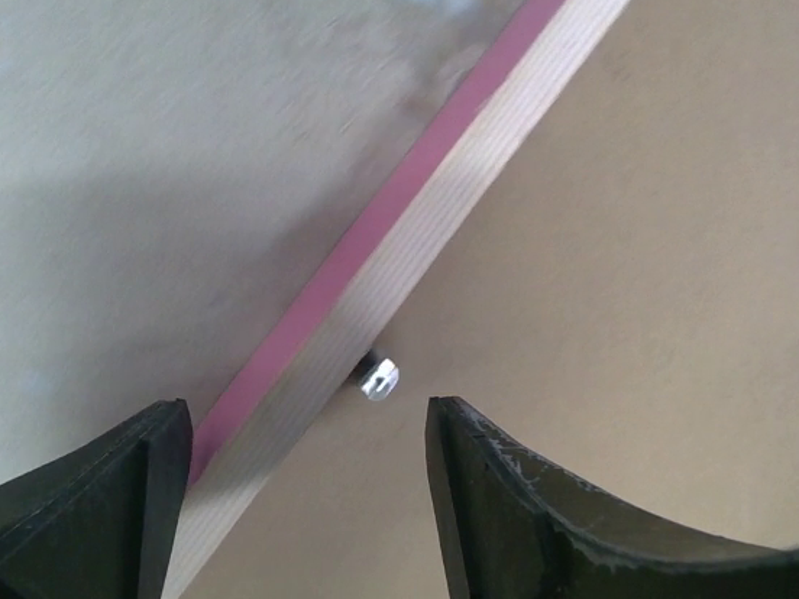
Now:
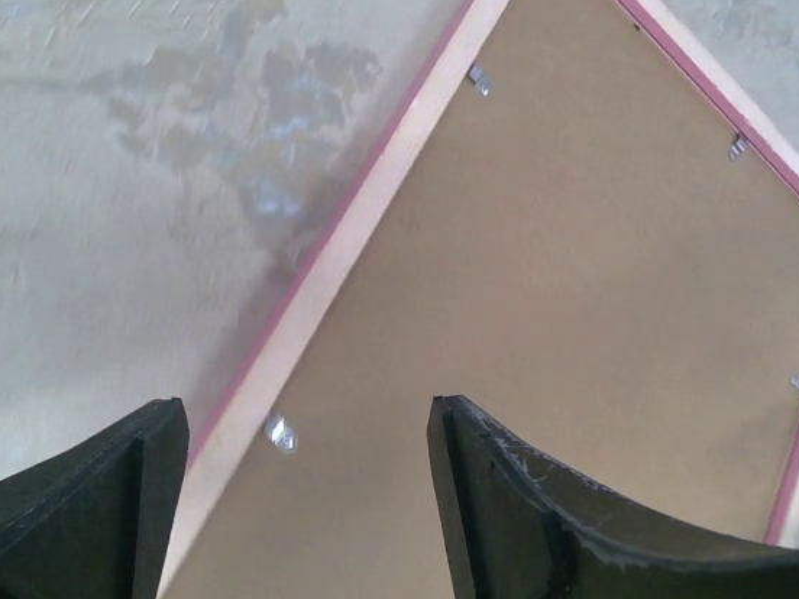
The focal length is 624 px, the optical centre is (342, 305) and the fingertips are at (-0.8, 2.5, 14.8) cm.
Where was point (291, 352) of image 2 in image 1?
[413, 254]
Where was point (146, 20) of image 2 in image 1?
out of view
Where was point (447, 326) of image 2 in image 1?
[632, 236]
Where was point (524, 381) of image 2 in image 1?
[704, 324]
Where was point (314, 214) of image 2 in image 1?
[492, 18]
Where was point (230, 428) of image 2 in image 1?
[310, 366]
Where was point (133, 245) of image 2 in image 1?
[198, 19]
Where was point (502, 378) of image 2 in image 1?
[681, 318]
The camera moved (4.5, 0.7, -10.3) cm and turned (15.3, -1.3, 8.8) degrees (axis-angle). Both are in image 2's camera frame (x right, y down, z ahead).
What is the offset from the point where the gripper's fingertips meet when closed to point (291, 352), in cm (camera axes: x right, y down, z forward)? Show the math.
In image 1: (413, 254)
Lens distortion: small
Without the rotation = (413, 254) rotated by (-15.3, 1.3, -8.8) degrees = (433, 410)
Parallax in x = 433 - 291 = 142 px
Pixels from centre = 433 - 342 = 91 px
Depth = (focal length · move right - pixels from centre · move ahead) / parallax = (624 · 4.5 - 91 · (-10.3)) / 142 = (2808 - (-937.3)) / 142 = 3745.3 / 142 = 26.4 cm
Right of the camera = (x - centre x) · depth / focal length = (291 - 342) · 26.4 / 624 = -2.2 cm
Down from the camera = (y - centre y) · depth / focal length = (352 - 305) · 26.4 / 624 = 2.0 cm
From the fingertips = (right, down, depth) - fingertips = (-2.2, 2.0, 26.4) - (-0.8, 2.5, 14.8) = (-1.4, -0.5, 11.6) cm
Would closing now pinch that exact spot? no
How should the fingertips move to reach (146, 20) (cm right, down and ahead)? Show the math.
In image 1: out of view, so can't triangulate
Depth ≈ 25.0 cm
Right of the camera = (x - centre x) · depth / focal length = (146 - 342) · 25.0 / 624 = -7.9 cm
Down from the camera = (y - centre y) · depth / focal length = (20 - 305) · 25.0 / 624 = -11.4 cm
From the fingertips = (right, down, depth) - fingertips = (-7.9, -11.4, 25.0) - (-0.8, 2.5, 14.8) = (-7.1, -13.9, 10.2) cm
Would closing now pinch that exact spot? no
